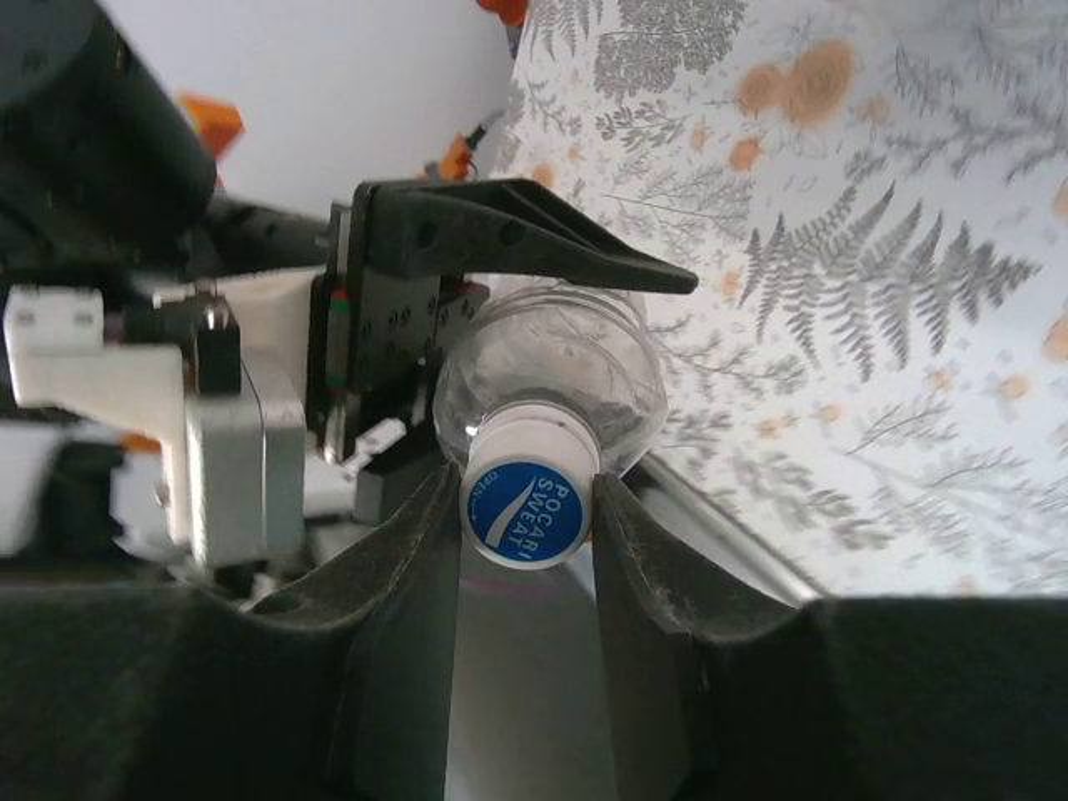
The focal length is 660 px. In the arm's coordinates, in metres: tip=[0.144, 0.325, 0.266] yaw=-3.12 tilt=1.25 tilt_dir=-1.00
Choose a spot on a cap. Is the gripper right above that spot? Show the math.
Cap: at (526, 506)
Going straight down, the gripper lands at: (1019, 467)
Error right in the image: about 0.010 m (measured in the arm's xy plane; from this camera angle, the point appears left of the landing spot)
Error up in the image: about -0.004 m
Image right, in the arm's axes = (cos(yaw), sin(yaw)) = (cos(-3.12), sin(-3.12)) = (-1.000, -0.022)
Image up, in the arm's axes = (-sin(yaw), cos(yaw)) = (0.022, -1.000)
Move = error right * image right + error up * image up = 0.010 * (-1.000, -0.022) + (-0.004) * (0.022, -1.000) = (-0.010, 0.004) m
Target = tip + move = (0.144, 0.325) + (-0.010, 0.004) = (0.134, 0.329) m
Length of the move = sqrt((-0.010)^2 + 0.004^2) = 0.011 m
Lined up (within 0.02 m)? 0.011 < 0.02, so yes
